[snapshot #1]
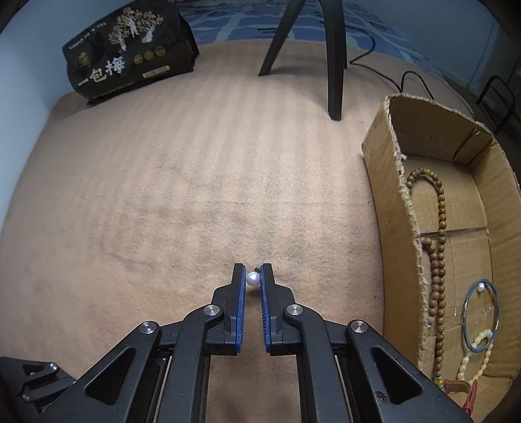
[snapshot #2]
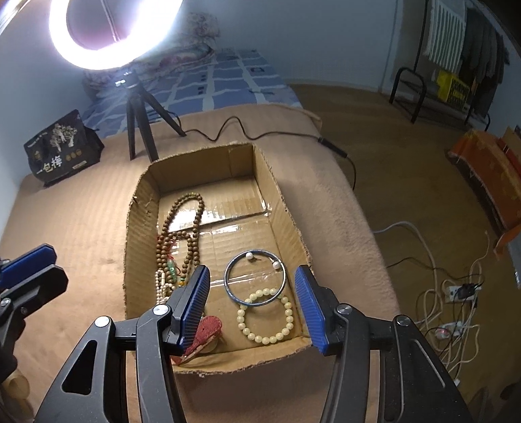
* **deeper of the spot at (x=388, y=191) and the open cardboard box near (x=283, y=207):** the spot at (x=388, y=191)
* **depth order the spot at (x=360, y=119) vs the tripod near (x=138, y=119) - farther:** the spot at (x=360, y=119)
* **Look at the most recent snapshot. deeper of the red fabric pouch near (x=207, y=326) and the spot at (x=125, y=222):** the spot at (x=125, y=222)
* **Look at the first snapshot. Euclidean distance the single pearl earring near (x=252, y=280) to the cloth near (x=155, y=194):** 11.5 cm
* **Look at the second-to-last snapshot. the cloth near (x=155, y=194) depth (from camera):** 16.7 cm
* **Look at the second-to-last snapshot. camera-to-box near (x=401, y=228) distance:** 9.0 cm
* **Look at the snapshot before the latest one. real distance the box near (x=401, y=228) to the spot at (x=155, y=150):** 21.9 cm
